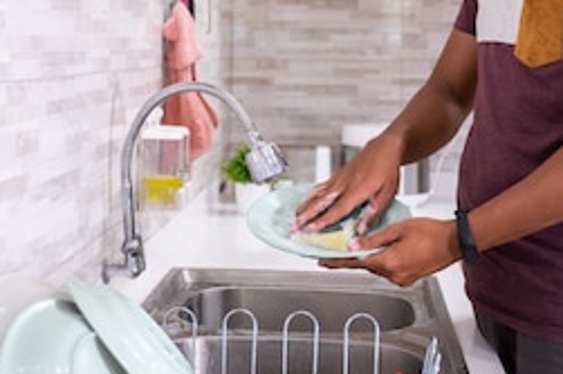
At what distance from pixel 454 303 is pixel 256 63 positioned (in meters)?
1.49

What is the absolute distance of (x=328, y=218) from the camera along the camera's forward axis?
1.48 metres

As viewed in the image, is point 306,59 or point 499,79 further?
point 306,59

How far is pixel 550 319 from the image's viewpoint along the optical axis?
1.46m

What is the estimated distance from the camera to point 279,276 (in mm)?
1904

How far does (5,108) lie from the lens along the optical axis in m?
1.20

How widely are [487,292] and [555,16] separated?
1.31 ft

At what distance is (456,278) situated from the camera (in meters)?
1.99

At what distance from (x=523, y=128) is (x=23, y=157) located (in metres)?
0.67

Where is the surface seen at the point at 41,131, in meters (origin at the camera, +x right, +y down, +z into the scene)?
(-0.29, -0.07, 1.34)

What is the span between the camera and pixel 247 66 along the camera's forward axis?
316cm

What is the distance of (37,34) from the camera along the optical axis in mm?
1300

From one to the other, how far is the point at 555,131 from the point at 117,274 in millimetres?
689

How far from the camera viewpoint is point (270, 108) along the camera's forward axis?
125 inches

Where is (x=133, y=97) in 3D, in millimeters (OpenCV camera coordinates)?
(-255, -155, 1875)

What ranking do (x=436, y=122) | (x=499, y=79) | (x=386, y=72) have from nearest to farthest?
1. (x=499, y=79)
2. (x=436, y=122)
3. (x=386, y=72)

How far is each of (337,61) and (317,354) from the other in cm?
174

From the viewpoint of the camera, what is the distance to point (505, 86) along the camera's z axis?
1.51 m

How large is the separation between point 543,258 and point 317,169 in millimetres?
1296

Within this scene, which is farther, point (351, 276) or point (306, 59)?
point (306, 59)

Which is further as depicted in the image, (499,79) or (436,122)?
(436,122)

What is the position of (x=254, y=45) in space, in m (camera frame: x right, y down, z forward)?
(-0.08, -0.41, 3.15)

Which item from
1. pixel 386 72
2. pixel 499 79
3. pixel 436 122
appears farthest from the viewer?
pixel 386 72
